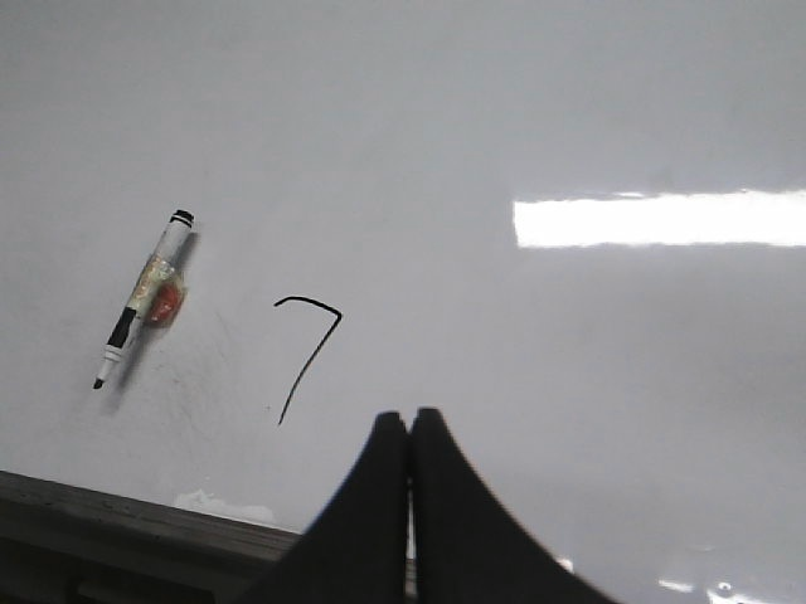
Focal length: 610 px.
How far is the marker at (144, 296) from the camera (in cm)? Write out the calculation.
Actual span ~ 13.8 cm
Endpoints: (95, 387), (190, 212)
Span in the image = sqrt((190 - 95)**2 + (387 - 212)**2) = 199 px
Distance from the camera = focal length * actual span / span in the image = 610 * 13.8 / 199 = 42.3 cm
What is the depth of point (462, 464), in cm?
9.1
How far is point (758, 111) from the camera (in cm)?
36.5
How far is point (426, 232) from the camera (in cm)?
40.9
